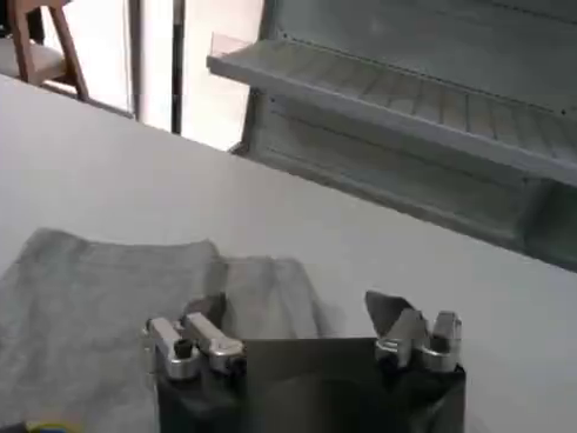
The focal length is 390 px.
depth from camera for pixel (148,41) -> Roughly 163.7 cm
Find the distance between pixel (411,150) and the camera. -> Roughly 116.6 cm
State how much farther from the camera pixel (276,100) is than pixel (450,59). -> Roughly 26.4 cm
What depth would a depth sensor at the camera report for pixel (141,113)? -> Roughly 184.6 cm
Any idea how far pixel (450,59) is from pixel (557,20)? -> Roughly 24.7 cm
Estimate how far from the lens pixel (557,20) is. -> Roughly 93.3 cm
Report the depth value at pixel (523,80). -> Roughly 93.1 cm
